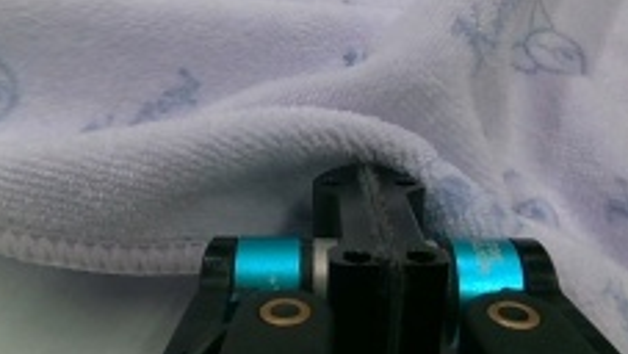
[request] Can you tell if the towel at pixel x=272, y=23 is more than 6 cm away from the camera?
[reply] Yes
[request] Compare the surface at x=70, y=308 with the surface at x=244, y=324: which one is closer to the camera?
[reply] The surface at x=244, y=324
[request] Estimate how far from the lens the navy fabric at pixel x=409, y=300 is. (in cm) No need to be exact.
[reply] Navy fabric not found
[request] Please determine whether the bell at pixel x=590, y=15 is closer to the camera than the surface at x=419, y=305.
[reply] Can't see any bell
